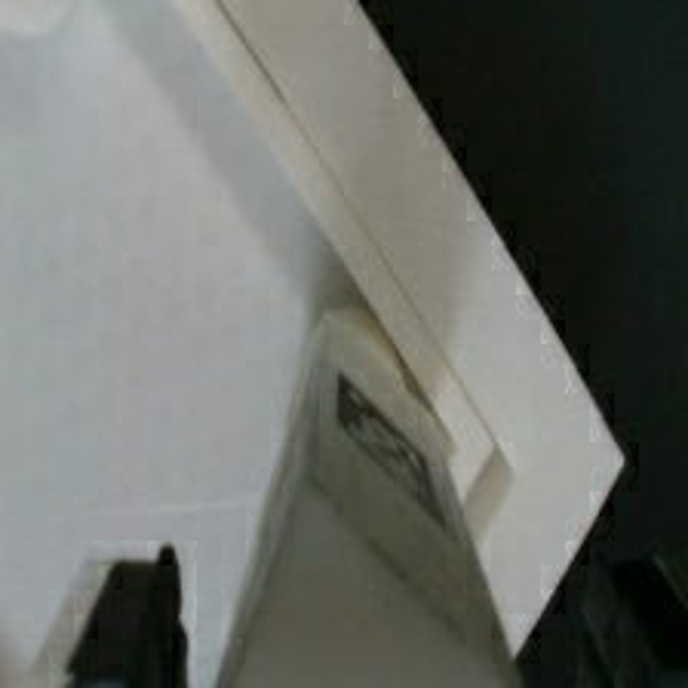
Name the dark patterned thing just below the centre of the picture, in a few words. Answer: A black-and-white printed marker
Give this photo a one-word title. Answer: Corner
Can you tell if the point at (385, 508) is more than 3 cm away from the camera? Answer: yes
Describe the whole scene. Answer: A close, slightly blurry view shows the corner of a white, raised-edged surface against a dark background. A pale, tapered object with a black-and-white printed marker on it reaches up from the bottom and meets the inside of the rim. Dark parts are partly visible in the lower corners.
